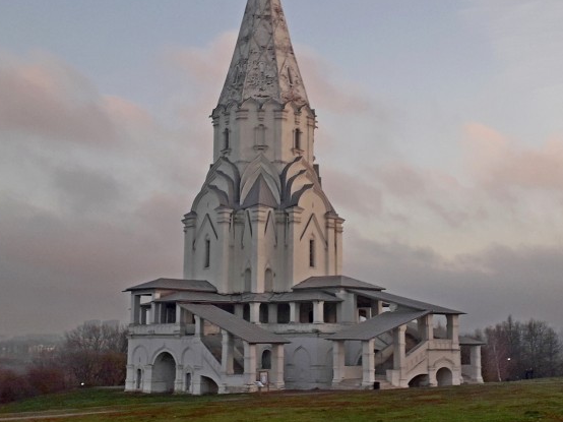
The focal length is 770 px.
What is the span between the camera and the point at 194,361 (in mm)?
47628

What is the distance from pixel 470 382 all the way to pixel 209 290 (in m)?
18.8

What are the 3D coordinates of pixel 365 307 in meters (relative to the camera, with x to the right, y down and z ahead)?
(6.00, 6.90, 54.86)

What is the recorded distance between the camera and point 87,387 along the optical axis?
63.3 m

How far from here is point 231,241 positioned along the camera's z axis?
5597cm

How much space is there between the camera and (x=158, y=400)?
42.9 meters

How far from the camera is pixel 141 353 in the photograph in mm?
51995

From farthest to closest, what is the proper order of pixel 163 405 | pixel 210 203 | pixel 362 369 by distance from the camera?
1. pixel 210 203
2. pixel 362 369
3. pixel 163 405

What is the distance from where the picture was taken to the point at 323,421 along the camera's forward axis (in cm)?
2438

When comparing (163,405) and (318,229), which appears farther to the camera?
(318,229)

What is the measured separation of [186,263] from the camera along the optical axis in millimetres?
58405

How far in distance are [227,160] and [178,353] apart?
16288 millimetres

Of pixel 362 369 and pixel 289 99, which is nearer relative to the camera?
pixel 362 369

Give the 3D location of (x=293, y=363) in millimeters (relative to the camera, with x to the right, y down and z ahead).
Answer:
(766, 9777, 49538)

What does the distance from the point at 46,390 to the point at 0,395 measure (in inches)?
181

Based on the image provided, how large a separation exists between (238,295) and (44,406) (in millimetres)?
15033

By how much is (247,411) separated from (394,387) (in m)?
16.8

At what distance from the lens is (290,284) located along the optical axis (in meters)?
54.7

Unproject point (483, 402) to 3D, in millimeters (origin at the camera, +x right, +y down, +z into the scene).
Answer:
(7368, 6975, 27919)

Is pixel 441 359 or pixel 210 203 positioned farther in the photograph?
pixel 210 203

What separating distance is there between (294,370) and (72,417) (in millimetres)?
19706

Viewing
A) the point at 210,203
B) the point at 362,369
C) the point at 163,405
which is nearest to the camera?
the point at 163,405

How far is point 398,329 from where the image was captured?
1807 inches
